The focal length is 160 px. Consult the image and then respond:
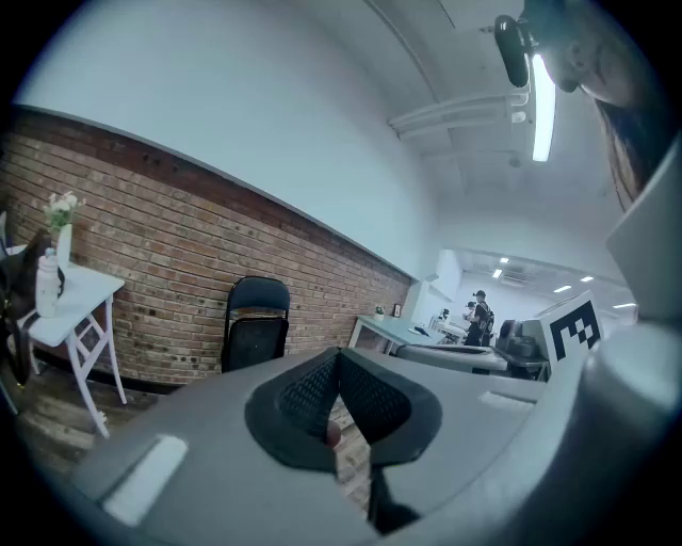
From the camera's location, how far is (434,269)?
251.7 cm

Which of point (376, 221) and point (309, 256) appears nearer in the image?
point (309, 256)

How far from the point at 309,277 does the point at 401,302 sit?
186.0cm

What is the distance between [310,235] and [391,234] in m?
0.93

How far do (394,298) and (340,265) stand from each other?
4.286 ft

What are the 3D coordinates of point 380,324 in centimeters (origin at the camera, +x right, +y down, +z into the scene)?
(41.4, 56.8, 162.5)

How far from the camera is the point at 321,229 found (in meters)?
1.21

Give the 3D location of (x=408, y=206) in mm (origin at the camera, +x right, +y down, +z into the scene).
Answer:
(828, -807, 1827)

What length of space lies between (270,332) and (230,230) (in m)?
0.67

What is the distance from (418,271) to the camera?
244.5 cm

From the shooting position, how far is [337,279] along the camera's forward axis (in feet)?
4.72

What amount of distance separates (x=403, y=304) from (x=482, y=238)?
1.74 meters

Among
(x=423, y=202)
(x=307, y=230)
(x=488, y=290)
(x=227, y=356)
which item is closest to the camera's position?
(x=227, y=356)

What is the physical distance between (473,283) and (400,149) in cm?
505.2

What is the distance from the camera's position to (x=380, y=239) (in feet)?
5.04

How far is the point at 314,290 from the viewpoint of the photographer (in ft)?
4.22

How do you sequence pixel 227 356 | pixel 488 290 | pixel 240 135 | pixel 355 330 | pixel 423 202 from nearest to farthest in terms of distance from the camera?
1. pixel 240 135
2. pixel 227 356
3. pixel 355 330
4. pixel 423 202
5. pixel 488 290

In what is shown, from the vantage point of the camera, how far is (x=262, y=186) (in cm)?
73.2

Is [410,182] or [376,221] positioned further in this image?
[410,182]

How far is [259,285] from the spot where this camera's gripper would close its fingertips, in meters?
0.93

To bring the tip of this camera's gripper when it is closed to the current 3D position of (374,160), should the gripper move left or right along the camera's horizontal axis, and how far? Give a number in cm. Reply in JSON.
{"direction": "right", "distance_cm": 28.5}

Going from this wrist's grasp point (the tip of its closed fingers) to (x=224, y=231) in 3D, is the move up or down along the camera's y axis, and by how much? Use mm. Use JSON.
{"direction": "up", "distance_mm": 272}

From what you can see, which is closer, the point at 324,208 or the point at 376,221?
the point at 324,208

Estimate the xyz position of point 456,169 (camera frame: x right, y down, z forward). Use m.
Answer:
(1.740, -1.553, 1.882)

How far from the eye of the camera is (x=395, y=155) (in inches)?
57.61

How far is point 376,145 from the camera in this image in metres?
1.24

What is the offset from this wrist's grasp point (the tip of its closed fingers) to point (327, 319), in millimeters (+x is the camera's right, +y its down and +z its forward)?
(-140, 396, 1343)
